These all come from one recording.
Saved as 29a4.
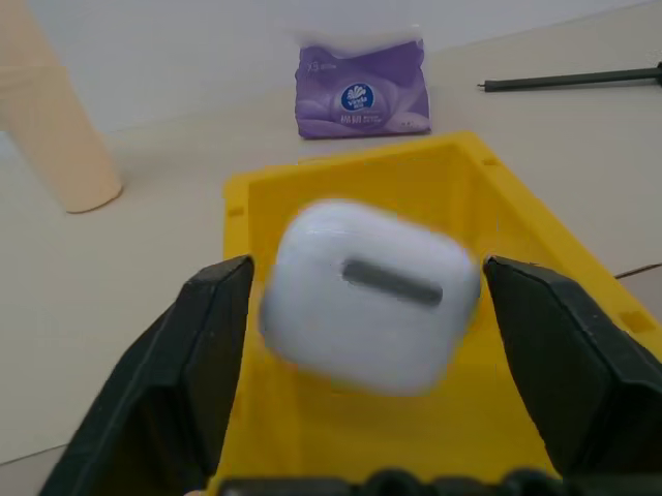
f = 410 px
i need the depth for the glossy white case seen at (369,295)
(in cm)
About 9.6cm from the camera.
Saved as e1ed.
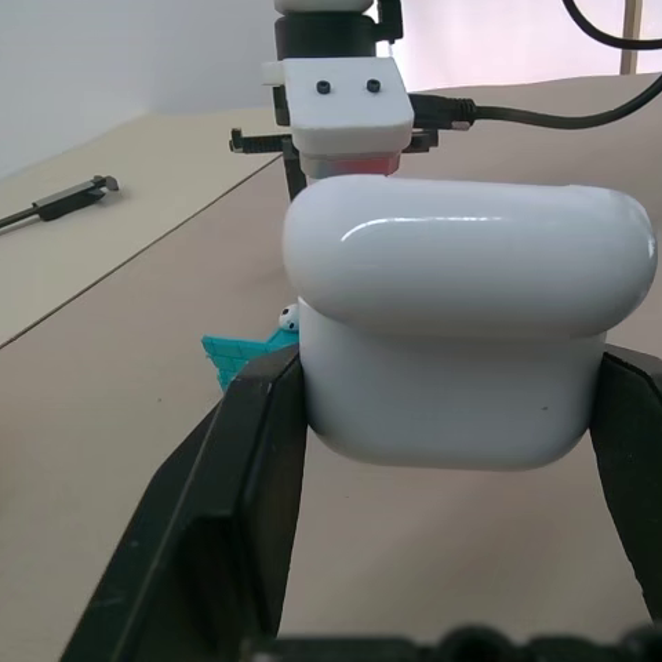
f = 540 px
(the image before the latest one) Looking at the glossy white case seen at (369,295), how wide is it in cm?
About 4.9cm, judging by the image.
